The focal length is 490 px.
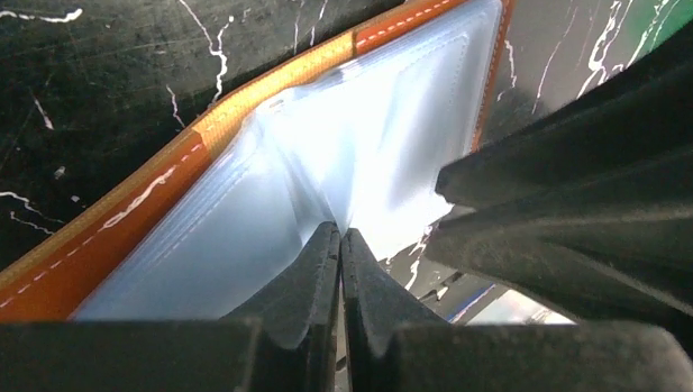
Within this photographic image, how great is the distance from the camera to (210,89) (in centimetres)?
9.8

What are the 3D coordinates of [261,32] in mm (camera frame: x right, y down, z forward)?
(-17, -33, 97)

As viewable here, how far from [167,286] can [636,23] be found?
25.1cm

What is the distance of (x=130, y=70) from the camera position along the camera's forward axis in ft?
0.277

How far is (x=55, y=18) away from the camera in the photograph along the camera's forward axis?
71 mm

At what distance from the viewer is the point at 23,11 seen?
0.223 feet

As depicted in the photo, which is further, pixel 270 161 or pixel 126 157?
pixel 270 161

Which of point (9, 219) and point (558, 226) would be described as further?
point (558, 226)

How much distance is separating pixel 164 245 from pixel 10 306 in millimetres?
32

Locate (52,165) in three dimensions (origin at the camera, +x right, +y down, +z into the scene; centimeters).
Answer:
(-5.3, -0.6, 8.7)

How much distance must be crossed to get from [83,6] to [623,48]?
0.267 metres

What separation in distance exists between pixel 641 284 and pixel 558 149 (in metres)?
0.042

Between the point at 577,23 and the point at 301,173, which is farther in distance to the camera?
the point at 577,23

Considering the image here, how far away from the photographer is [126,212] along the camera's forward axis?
0.335 feet

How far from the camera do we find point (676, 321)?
13.3 centimetres

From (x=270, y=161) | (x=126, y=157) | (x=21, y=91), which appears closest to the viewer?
(x=21, y=91)

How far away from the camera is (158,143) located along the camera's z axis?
0.099 meters

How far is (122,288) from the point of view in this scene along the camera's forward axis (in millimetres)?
114

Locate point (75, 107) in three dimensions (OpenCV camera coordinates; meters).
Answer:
(-0.047, -0.015, 0.082)

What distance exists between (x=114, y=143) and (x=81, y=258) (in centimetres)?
2.7

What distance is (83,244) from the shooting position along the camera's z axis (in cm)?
10.0

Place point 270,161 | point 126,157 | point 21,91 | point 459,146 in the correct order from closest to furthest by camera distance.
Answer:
point 21,91
point 126,157
point 270,161
point 459,146
